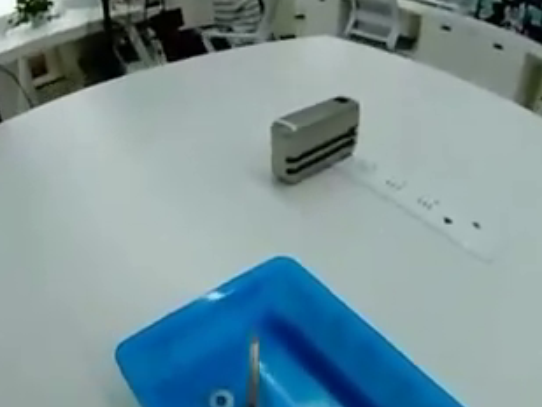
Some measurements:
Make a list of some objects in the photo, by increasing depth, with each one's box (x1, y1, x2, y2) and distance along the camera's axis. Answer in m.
1. grey metal box: [270, 96, 360, 184]; 0.350 m
2. white power strip: [335, 156, 496, 261]; 0.354 m

